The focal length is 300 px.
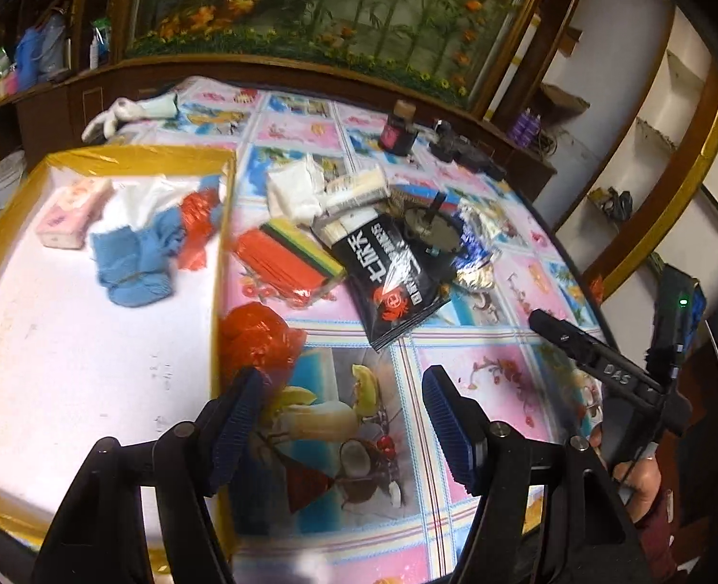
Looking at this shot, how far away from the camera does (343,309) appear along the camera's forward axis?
220 mm

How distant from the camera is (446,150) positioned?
50.0 centimetres

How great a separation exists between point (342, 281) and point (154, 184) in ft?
0.634

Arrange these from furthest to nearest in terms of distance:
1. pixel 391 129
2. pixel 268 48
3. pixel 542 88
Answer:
pixel 542 88, pixel 268 48, pixel 391 129

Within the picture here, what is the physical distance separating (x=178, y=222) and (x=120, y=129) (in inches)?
11.46

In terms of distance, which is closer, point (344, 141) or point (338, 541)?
point (338, 541)

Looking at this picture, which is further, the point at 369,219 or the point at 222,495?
the point at 369,219

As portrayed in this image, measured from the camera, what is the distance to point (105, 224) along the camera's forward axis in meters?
0.160

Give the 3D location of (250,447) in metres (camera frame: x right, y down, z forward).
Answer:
(-0.059, 0.086, 0.139)

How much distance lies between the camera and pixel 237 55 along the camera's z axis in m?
0.844

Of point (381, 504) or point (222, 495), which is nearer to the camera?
point (222, 495)

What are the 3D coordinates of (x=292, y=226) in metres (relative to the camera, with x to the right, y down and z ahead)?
(-0.054, -0.054, 0.235)

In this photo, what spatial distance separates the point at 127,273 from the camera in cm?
14.1

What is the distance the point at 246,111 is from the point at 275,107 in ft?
0.221

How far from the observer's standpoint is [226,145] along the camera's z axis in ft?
1.051

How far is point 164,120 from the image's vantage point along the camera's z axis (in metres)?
0.307

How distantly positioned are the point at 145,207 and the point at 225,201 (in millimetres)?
67

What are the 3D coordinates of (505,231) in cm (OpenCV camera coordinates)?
(22.8, -9.3, 41.2)

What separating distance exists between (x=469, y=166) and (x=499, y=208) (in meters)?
0.127

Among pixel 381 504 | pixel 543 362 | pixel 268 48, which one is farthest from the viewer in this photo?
pixel 268 48

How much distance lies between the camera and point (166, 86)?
1.334ft

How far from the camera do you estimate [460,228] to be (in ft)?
0.815

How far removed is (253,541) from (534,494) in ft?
0.685
